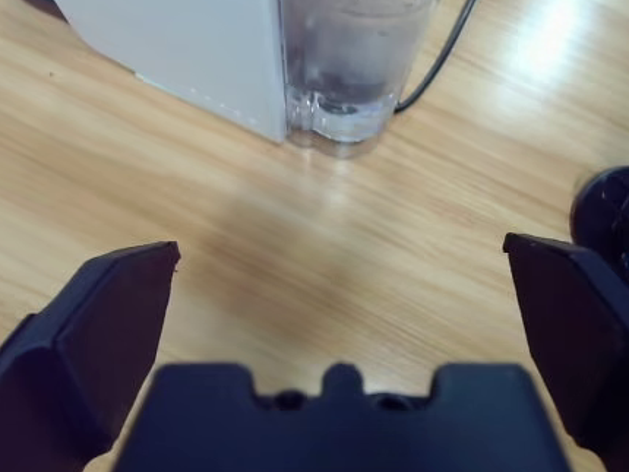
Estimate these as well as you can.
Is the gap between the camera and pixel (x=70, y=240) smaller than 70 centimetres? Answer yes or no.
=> yes
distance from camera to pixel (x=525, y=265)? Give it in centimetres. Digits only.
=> 10.7
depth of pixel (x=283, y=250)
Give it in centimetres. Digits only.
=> 31.7
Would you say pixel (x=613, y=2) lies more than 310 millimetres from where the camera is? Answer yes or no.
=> yes
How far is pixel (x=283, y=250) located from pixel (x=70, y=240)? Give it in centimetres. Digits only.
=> 14.7
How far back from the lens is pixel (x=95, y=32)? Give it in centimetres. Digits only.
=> 32.6
